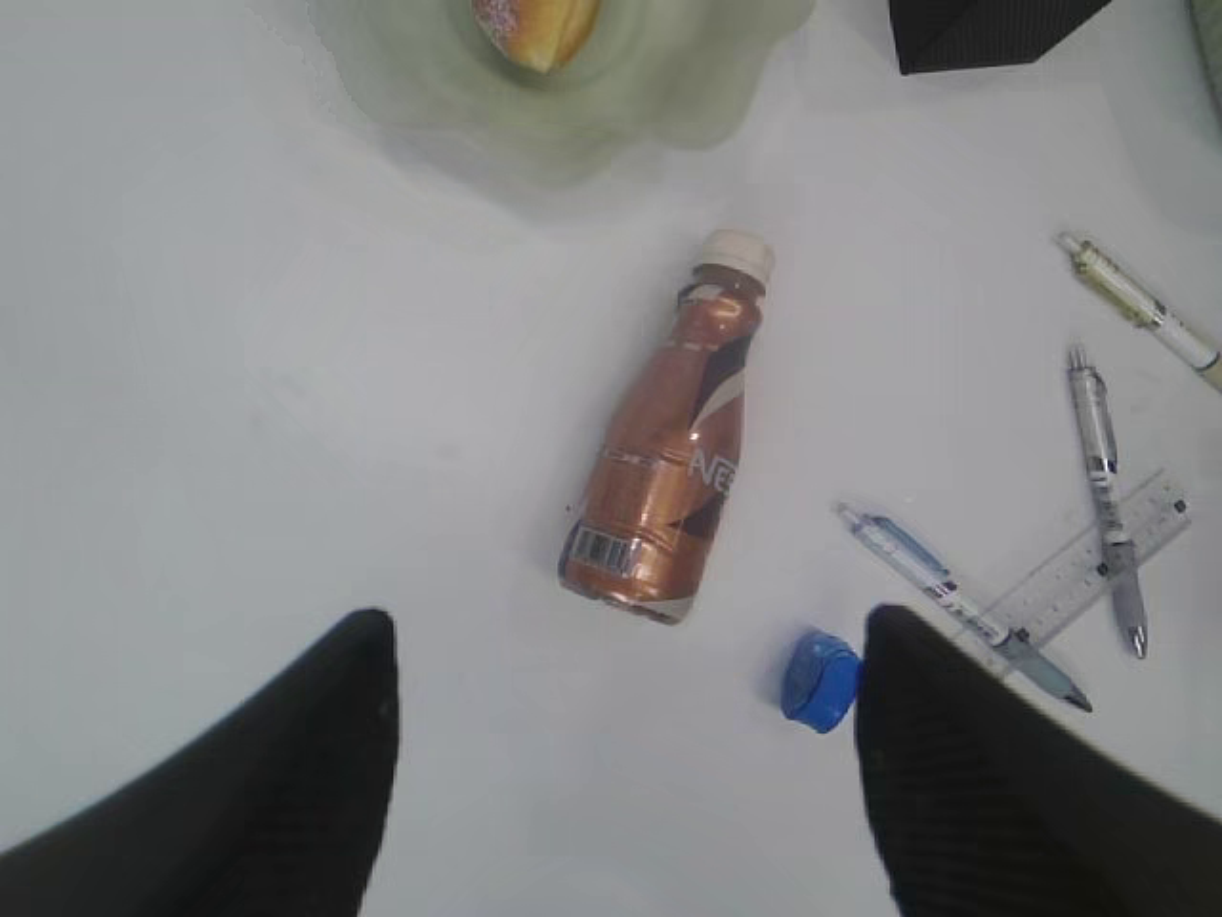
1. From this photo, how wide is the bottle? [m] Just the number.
0.052
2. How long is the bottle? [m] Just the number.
0.161
